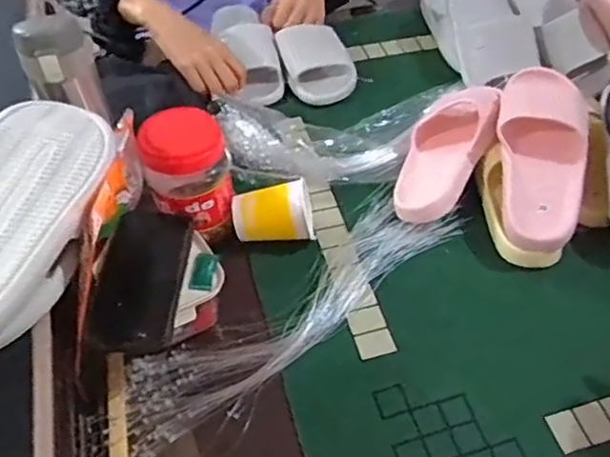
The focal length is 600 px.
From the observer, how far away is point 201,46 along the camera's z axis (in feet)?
2.724

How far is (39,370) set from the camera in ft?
1.637

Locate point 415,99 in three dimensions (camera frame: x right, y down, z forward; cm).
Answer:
(16.6, -19.3, 88.9)

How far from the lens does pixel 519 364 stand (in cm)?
60.0

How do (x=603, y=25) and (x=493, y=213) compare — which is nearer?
(x=493, y=213)

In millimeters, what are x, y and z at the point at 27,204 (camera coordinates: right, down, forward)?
(-222, -19, 509)

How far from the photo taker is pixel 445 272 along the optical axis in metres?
0.669

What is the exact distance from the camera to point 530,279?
67.1cm

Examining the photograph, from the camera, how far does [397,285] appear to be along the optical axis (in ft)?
2.158

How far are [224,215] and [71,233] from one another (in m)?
0.214

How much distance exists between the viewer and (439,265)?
0.676m

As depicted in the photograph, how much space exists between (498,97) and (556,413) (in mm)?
408

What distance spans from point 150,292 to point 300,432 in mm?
233

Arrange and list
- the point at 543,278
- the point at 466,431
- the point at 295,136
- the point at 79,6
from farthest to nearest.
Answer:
the point at 79,6
the point at 295,136
the point at 543,278
the point at 466,431

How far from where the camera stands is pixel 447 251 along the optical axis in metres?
0.689

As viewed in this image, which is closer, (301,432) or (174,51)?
(301,432)

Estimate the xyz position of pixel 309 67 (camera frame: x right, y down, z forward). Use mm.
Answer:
(9, -237, 895)

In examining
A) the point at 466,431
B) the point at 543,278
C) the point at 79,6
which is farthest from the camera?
the point at 79,6

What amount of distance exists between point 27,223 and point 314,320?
0.280 m

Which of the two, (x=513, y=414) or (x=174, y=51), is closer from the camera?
(x=513, y=414)

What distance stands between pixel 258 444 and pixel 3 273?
0.259 meters

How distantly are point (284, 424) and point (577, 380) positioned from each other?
29.7 centimetres

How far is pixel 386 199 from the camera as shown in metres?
0.747
